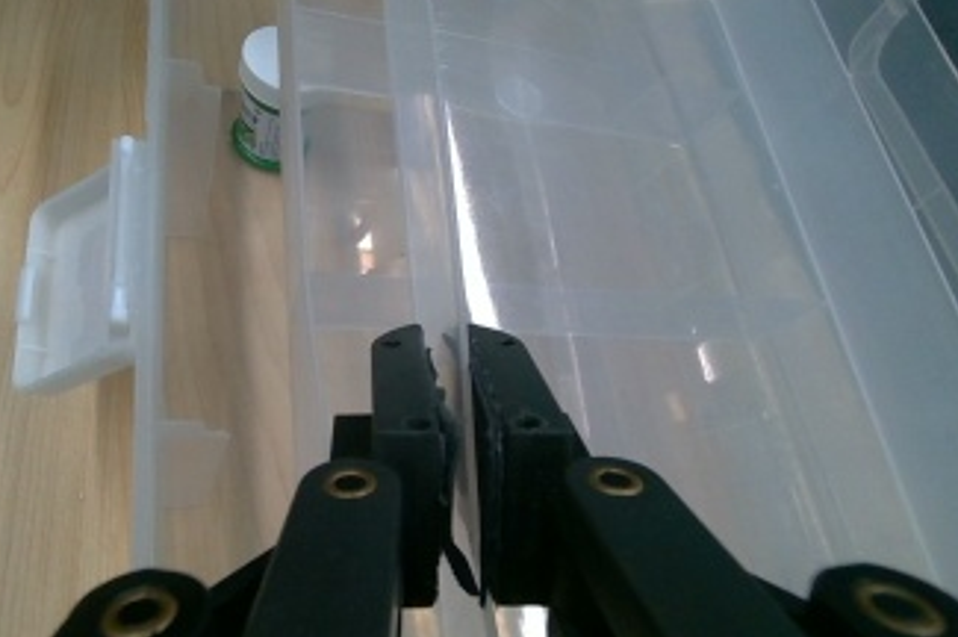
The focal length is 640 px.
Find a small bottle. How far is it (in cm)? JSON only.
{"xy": [257, 128], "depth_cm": 30.3}
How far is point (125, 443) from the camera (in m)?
0.247
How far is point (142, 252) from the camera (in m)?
0.175
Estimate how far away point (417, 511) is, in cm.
7.8
